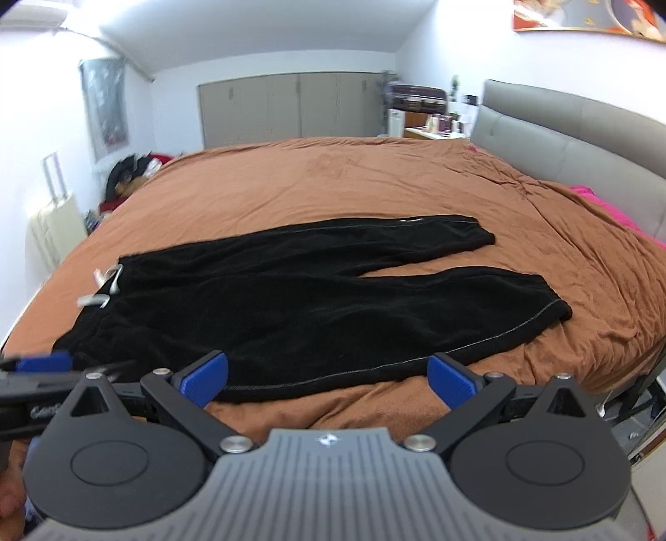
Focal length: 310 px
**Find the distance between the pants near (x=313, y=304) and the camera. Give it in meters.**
0.47 m.

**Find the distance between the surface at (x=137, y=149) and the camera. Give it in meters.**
2.73 m.

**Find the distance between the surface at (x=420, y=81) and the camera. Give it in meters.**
2.74 m.

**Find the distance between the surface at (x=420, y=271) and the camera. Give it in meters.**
0.56 m.

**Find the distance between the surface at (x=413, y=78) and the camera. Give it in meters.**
2.89 m.

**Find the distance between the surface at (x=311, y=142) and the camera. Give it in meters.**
1.54 m.

